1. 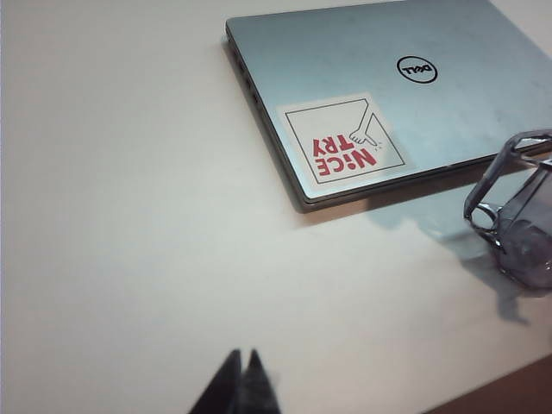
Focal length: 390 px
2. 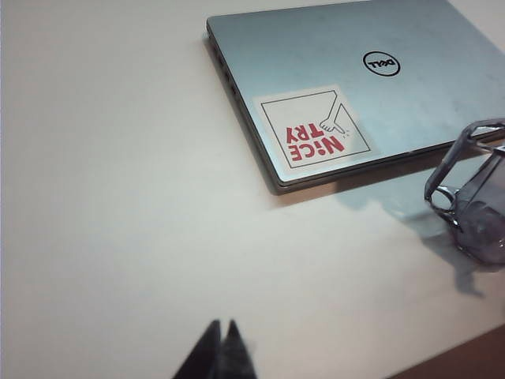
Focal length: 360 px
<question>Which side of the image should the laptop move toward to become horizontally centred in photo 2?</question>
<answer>left</answer>
